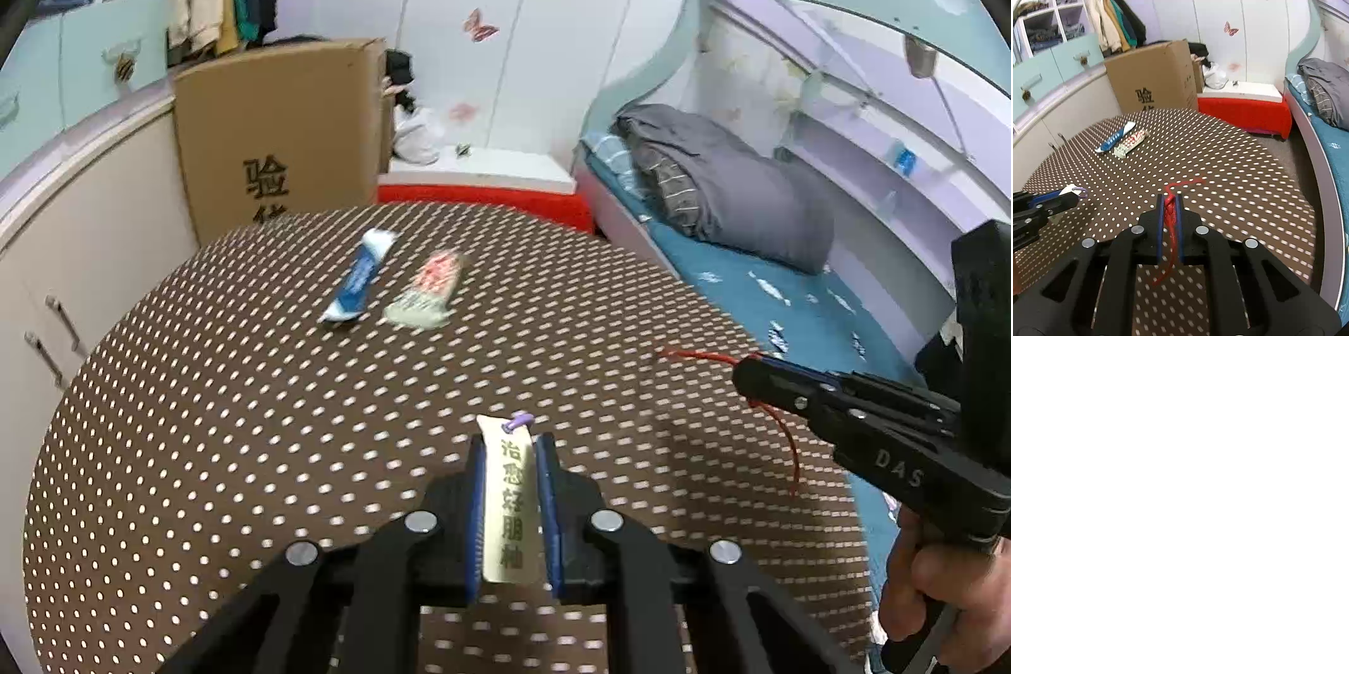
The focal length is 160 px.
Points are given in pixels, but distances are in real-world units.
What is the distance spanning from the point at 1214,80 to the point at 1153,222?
1282 mm

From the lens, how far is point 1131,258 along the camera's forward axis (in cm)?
5.8

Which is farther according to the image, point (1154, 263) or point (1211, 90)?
point (1211, 90)

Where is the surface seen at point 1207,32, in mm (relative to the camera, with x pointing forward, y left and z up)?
(975, -253, 1131)

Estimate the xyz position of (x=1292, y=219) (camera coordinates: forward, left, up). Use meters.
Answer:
(0.144, -0.129, -0.060)

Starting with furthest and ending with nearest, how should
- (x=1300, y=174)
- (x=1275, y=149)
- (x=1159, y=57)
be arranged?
1. (x=1275, y=149)
2. (x=1300, y=174)
3. (x=1159, y=57)

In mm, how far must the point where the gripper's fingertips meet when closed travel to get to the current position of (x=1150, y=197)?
77

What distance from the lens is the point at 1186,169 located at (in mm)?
222

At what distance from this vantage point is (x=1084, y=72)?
0.727 meters

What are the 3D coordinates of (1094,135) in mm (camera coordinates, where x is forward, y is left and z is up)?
(341, 210, 78)

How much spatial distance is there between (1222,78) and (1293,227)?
4.156 feet

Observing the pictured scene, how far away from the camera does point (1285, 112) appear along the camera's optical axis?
97.4 centimetres

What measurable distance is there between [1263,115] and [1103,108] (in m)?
1.138

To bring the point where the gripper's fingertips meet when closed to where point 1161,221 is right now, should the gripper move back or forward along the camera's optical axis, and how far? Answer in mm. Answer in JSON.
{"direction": "back", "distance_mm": 42}

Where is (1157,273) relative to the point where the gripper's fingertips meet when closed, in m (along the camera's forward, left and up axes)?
(0.003, 0.013, -0.077)

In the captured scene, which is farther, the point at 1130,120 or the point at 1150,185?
the point at 1130,120

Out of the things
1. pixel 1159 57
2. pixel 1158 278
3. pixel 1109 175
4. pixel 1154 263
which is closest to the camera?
pixel 1154 263

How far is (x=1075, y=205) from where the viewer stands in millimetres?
147

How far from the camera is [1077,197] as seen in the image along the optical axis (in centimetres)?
15.0

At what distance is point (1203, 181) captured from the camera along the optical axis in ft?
0.670

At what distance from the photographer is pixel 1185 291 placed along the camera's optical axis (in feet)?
0.388

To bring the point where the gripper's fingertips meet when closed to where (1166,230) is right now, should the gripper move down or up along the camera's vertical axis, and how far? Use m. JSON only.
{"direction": "down", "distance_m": 0.039}

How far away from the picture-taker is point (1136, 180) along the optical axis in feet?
0.736

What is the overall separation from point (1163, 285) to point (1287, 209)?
0.159 metres

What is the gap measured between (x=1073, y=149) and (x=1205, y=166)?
31.1 cm

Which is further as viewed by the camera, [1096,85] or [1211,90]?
[1211,90]

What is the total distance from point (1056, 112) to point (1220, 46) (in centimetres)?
132.0
